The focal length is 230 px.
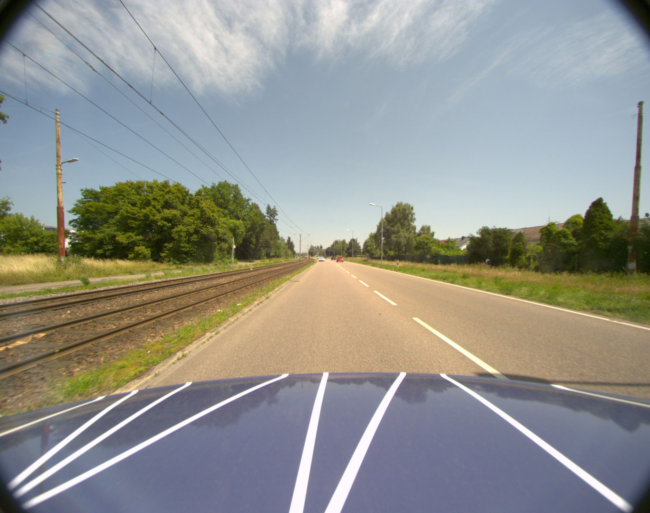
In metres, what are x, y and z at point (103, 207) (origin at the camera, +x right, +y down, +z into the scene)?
(-27.28, -6.30, 27.92)

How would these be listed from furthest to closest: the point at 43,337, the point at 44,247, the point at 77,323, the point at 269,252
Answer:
the point at 269,252
the point at 44,247
the point at 77,323
the point at 43,337

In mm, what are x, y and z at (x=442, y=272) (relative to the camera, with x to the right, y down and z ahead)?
(10375, 1192, 20315)

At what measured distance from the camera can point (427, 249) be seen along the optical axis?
144 ft

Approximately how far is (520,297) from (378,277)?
969 centimetres

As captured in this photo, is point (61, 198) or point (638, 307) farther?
point (61, 198)

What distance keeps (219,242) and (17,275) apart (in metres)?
26.5

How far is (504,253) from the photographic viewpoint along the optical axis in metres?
22.9

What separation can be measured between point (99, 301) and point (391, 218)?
54.3m

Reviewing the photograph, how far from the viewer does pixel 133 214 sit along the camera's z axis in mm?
28241

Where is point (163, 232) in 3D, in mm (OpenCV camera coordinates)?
(-21798, -3596, 30589)

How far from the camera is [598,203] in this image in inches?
598

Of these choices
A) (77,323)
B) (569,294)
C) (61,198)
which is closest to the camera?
(77,323)

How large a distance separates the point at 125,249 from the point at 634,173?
46.7 metres

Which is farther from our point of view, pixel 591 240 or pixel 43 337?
pixel 591 240

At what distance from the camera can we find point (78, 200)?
29770 mm

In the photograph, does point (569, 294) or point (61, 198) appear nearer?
point (569, 294)

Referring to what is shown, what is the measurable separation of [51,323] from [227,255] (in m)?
36.3

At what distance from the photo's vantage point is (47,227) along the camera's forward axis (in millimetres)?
43776

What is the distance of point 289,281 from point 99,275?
562 inches

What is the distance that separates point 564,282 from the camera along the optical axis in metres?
10.7

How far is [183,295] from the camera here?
974cm

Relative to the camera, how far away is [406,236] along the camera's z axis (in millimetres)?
51381
